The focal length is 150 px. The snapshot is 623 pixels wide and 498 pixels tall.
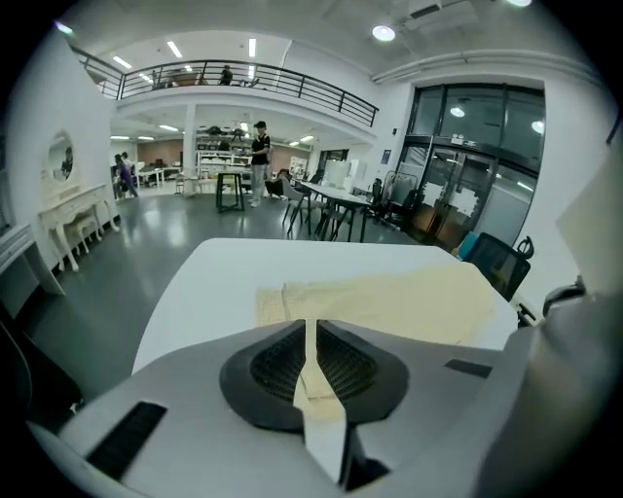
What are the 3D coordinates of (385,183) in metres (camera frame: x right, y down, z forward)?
(2.161, -1.912, 3.906)

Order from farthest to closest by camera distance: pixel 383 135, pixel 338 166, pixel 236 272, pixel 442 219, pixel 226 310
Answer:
pixel 338 166 > pixel 383 135 > pixel 442 219 > pixel 236 272 > pixel 226 310

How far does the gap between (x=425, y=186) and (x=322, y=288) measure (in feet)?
14.458

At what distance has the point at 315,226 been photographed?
8.919 feet

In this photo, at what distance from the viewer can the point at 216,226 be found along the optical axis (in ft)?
6.498

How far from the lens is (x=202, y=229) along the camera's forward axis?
184.5 cm

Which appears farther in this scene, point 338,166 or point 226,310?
point 338,166

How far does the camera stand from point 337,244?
485 millimetres

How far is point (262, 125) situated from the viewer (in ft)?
7.453

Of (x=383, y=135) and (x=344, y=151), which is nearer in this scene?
(x=383, y=135)

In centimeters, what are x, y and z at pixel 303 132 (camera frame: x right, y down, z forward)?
(-37.9, -453.3, 493.4)

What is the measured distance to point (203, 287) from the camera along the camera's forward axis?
22.4 cm

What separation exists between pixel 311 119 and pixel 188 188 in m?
3.828

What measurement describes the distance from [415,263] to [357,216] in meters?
3.944

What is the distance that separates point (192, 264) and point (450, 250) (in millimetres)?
4201

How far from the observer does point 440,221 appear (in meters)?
2.872

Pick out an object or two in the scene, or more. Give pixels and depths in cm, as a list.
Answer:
- pants (388, 301): 28.4 cm

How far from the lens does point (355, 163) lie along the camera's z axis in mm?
4624
